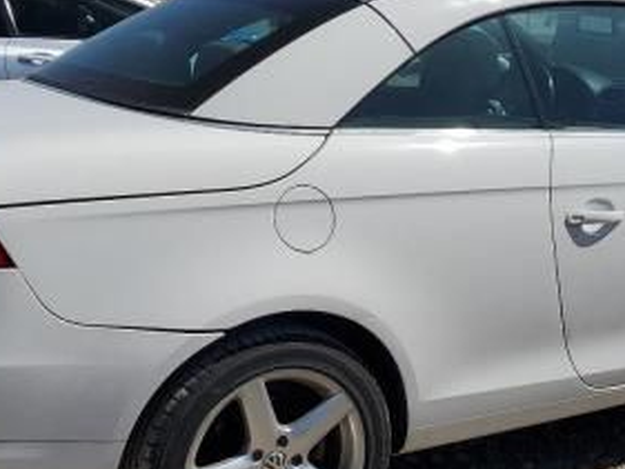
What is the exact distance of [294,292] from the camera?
2.78 m

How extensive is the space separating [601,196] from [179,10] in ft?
4.67

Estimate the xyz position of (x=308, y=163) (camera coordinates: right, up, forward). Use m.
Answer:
(-0.01, 0.17, 2.85)

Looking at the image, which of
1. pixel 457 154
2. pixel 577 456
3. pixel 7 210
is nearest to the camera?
pixel 7 210

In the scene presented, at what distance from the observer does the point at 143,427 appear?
8.98 ft

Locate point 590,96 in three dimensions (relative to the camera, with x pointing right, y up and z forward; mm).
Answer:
(828, 410, 3449)

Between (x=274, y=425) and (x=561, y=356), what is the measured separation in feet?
3.02

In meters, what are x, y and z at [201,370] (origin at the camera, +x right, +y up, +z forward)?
(-0.26, -0.32, 2.73)

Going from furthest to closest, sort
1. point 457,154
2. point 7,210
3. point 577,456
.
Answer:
point 577,456
point 457,154
point 7,210

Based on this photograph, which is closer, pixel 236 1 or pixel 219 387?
pixel 219 387

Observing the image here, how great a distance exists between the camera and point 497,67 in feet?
10.7

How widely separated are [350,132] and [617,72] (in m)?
1.09

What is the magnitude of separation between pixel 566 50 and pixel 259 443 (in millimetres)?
1516

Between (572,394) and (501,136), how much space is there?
2.60 ft

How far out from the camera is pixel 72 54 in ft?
12.3

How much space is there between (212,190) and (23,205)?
16.9 inches

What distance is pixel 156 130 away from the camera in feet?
9.30

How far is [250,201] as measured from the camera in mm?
2769

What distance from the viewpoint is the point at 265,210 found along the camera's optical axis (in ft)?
9.14

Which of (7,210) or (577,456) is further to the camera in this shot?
(577,456)

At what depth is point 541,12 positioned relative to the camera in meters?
3.39

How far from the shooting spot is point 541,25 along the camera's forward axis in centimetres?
338

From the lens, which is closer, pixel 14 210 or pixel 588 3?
pixel 14 210
